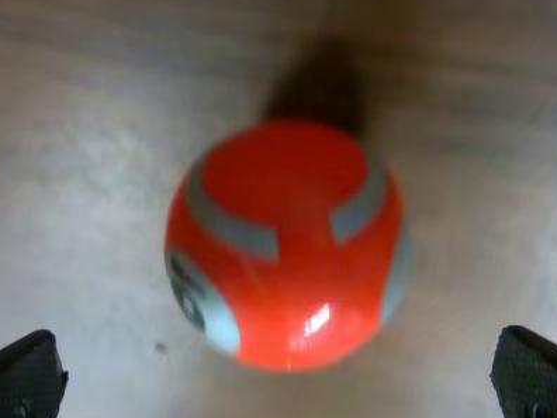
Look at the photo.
[request] What's the actual width across the red ball toy at (289, 241)? Answer in a sentence.
[reply] The breadth of the red ball toy at (289, 241) is about 52 millimeters.
[request] Estimate how far from the lens the red ball toy at (289, 241) is. Answer in a sentence.
[reply] From where the picture was taken, the red ball toy at (289, 241) is about 88 millimeters away.
